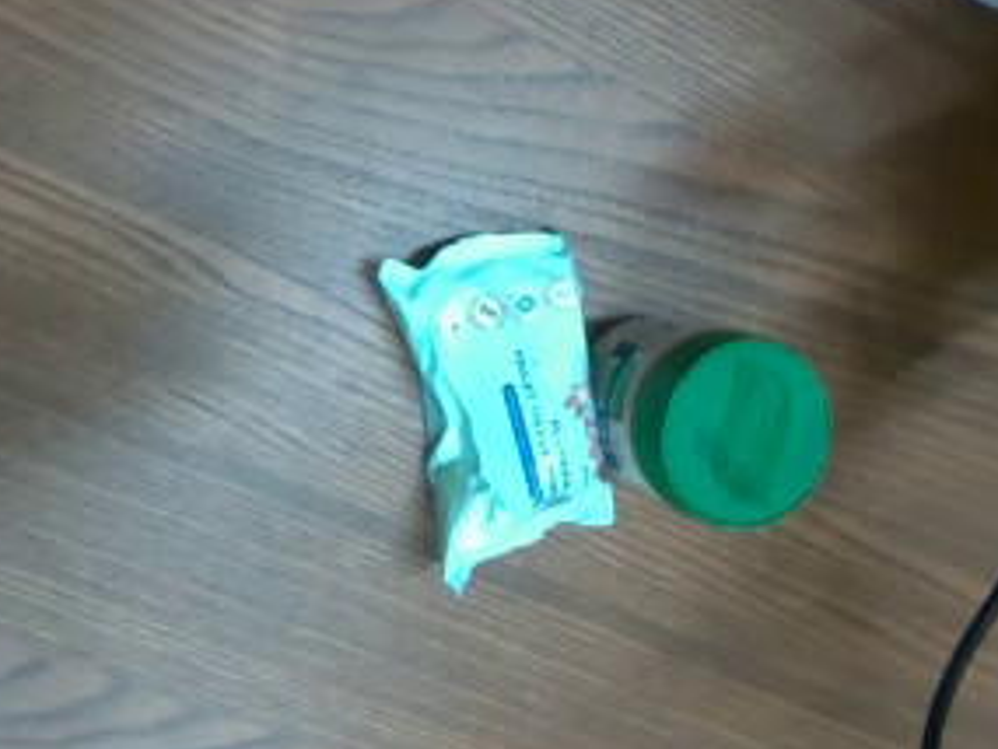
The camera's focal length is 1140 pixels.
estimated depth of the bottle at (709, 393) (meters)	0.38
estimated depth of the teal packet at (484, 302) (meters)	0.42
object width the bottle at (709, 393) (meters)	0.08
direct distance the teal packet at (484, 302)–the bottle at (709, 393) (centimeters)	9
